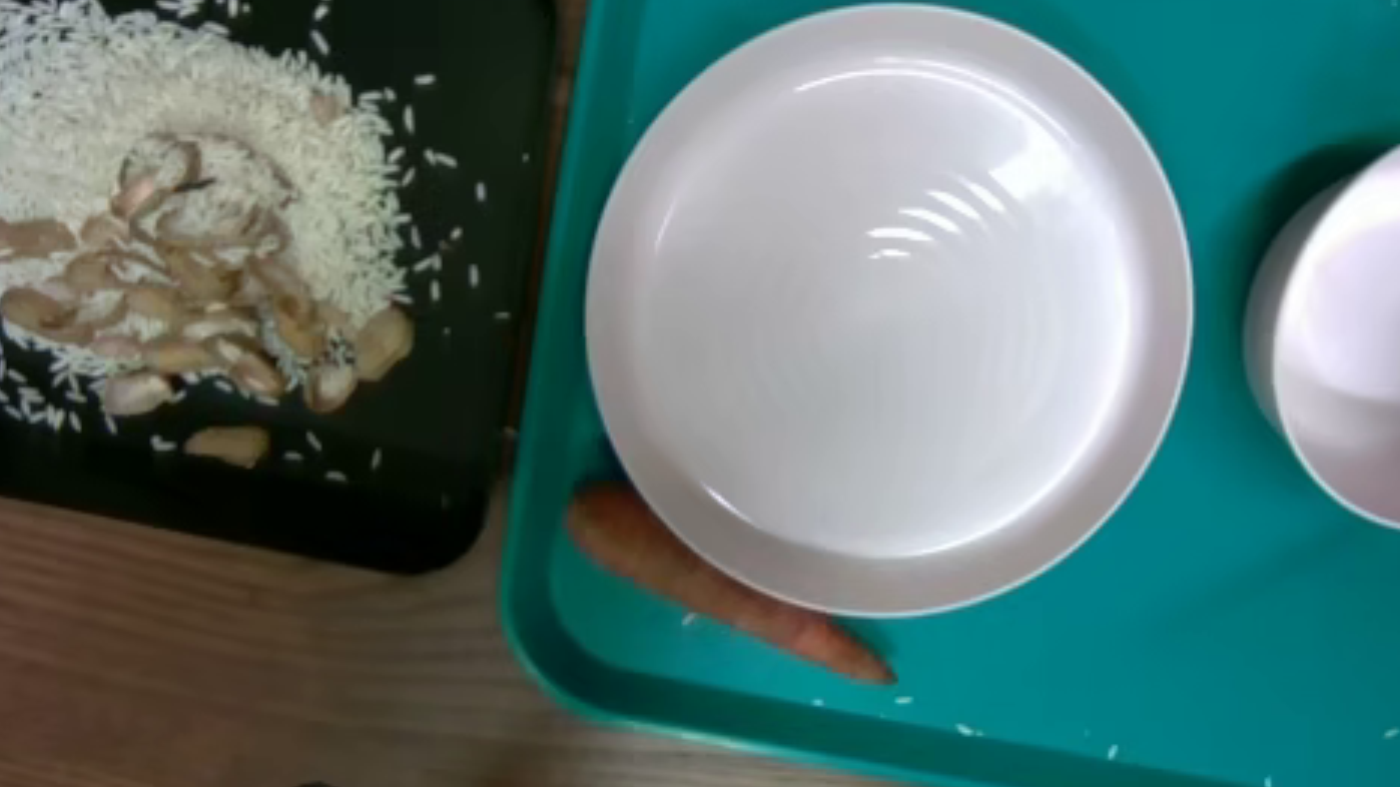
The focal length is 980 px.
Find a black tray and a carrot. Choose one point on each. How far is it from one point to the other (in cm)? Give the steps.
Black tray: at (449, 16), depth ~ 28.7 cm
Carrot: at (623, 536), depth ~ 31.3 cm
Difference in the image plane ~ 16.2 cm
Depth difference = 31.3 - 28.7 = 2.6 cm
Straight-line distance = sqrt(difference in the image plane**2 + depth difference**2) = sqrt(16.2**2 + 2.6**2) = 16.4 cm
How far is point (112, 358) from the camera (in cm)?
30.9
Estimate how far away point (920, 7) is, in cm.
27.5
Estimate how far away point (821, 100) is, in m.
0.290
